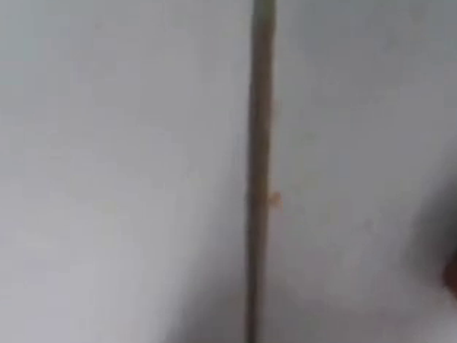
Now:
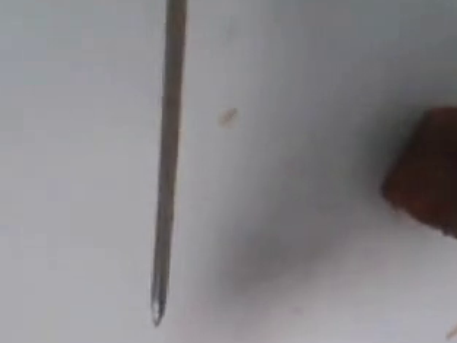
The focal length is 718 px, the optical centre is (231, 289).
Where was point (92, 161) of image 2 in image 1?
[124, 247]
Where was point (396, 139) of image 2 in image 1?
[456, 222]
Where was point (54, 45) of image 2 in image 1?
[87, 126]
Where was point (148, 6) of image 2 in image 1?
[187, 84]
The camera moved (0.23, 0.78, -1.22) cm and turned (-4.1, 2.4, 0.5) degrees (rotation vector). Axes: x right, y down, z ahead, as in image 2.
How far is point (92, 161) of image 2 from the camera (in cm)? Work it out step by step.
Same point in image 1: (124, 247)
Lens distortion: small
Without the rotation = (124, 247) rotated by (4.1, -2.4, -0.5) degrees = (92, 196)
Disparity in y = 196 - 161 = 35 px
Pixels from centre = 196 - 289 = -93 px
Depth = (focal length × move down - pixels from centre × move ahead) / disparity = (718 × 0.78 - (-93) × (-1.22)) / 35 = (560.04 - 113.46) / 35 = 446.58 / 35 = 12.8 cm
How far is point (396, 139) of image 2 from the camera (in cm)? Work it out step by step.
Same point in image 1: (456, 222)
Lens distortion: small
Without the rotation = (456, 222) rotated by (4.1, -2.4, -0.5) degrees = (424, 169)
Disparity in y = 169 - 139 = 30 px
Pixels from centre = 169 - 289 = -120 px
Depth = (focal length × move down - pixels from centre × move ahead) / disparity = (718 × 0.78 - (-120) × (-1.22)) / 30 = (560.04 - 146.4) / 30 = 413.64 / 30 = 13.8 cm
